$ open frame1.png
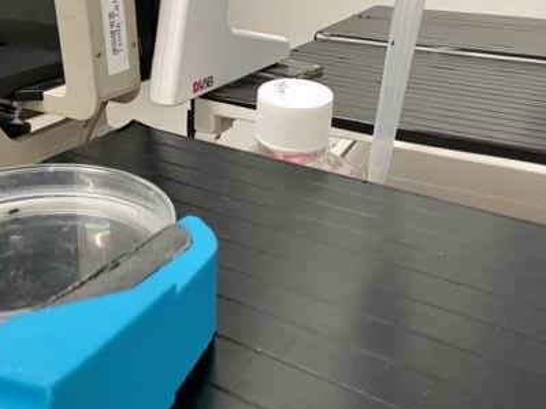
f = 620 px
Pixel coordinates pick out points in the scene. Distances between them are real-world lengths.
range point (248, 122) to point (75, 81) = 8.1 centimeters
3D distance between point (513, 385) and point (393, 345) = 2.7 centimeters
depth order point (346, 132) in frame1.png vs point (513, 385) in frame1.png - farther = point (346, 132) in frame1.png
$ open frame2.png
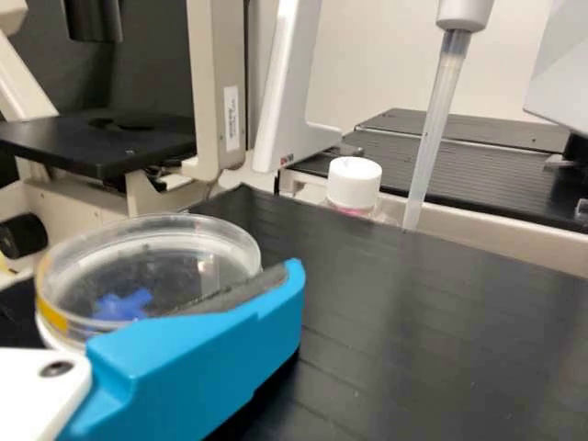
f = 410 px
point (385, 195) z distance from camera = 27.7 centimeters
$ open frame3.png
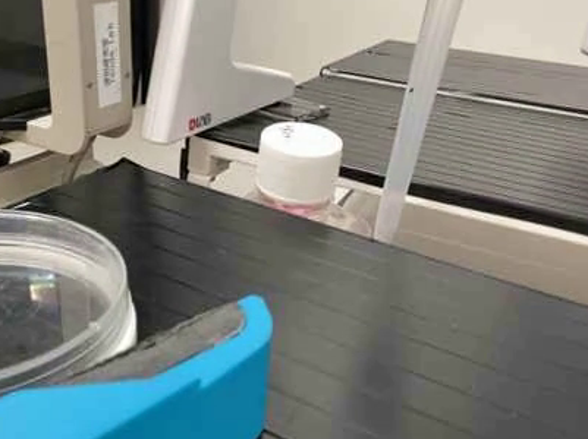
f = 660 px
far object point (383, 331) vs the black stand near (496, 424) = point (383, 331)
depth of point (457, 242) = 27.3 centimeters
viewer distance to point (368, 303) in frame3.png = 18.7 centimeters
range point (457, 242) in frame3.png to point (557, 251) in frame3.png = 3.7 centimeters
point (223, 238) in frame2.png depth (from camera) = 17.8 centimeters
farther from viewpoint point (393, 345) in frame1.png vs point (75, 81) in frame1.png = point (75, 81) in frame1.png
